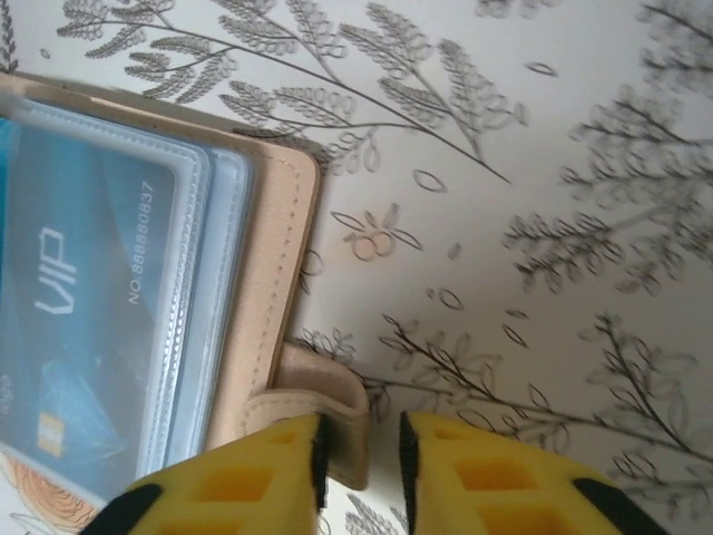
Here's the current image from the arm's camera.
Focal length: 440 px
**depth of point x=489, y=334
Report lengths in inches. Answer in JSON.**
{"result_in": 3.4}

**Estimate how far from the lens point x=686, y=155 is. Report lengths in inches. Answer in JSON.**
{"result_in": 2.8}

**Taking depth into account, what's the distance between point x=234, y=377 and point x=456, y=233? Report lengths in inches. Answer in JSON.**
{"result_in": 2.3}

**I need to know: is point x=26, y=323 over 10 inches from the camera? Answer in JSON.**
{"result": false}

